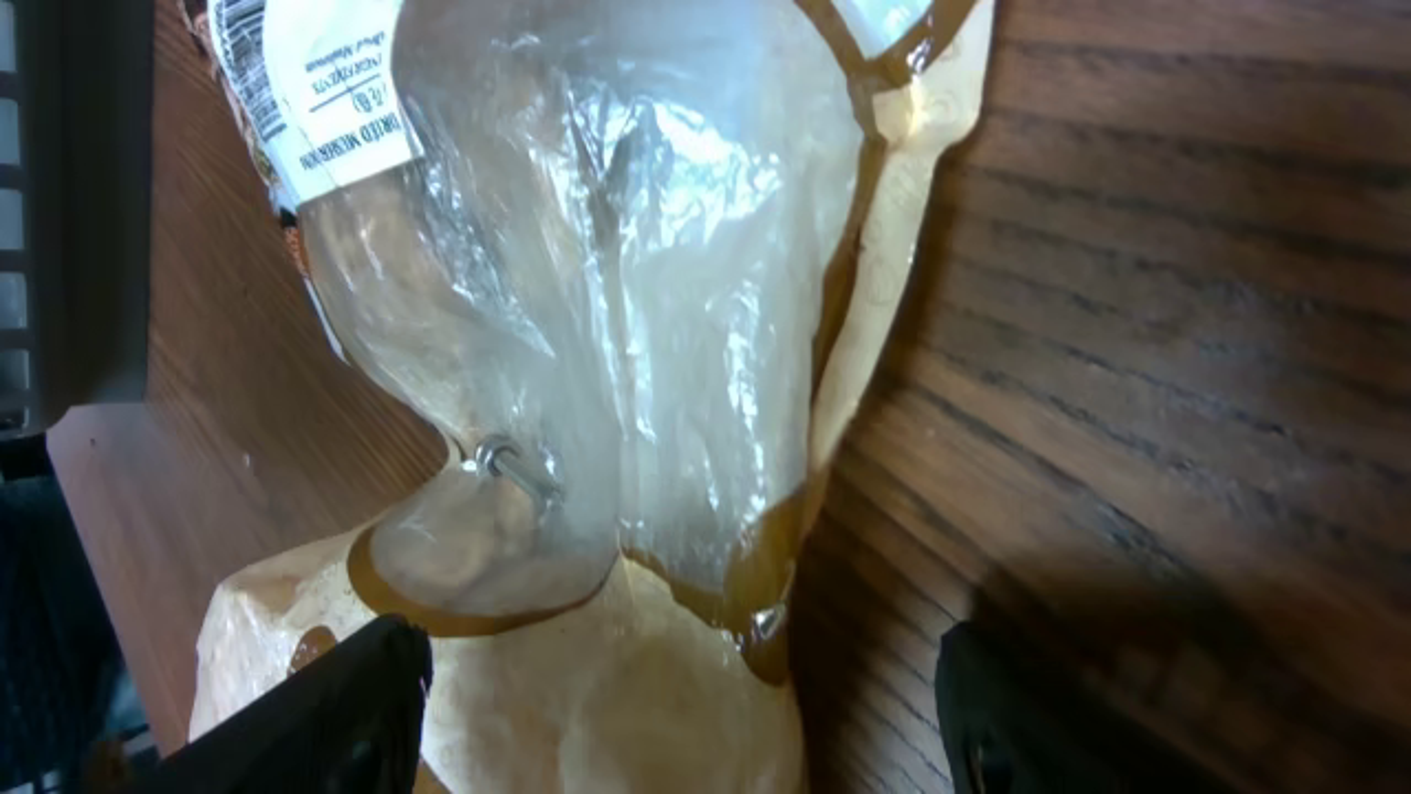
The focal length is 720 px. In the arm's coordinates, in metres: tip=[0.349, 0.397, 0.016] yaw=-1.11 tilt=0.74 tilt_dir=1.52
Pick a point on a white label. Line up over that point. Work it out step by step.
White label: pixel (300, 47)
Spot straight below the gripper: (697, 656)
Offset right in the picture ≈ -0.057 m
Offset up in the picture ≈ 0.084 m
Picture right, in the arm's axes = (cos(yaw), sin(yaw)) = (cos(-1.11), sin(-1.11)) = (0.445, -0.896)
Picture up, in the arm's axes = (-sin(yaw), cos(yaw)) = (0.896, 0.445)
Move = offset right · picture right + offset up · picture up = -0.057 · (0.445, -0.896) + 0.084 · (0.896, 0.445) = (0.050, 0.088) m
Goal = tip + move = (0.349, 0.397) + (0.050, 0.088) = (0.399, 0.485) m
Distance to move = √(0.050² + 0.088²) = 0.101 m
Lined up before moving (within 0.02 m)? 0.101 ≥ 0.02, so no
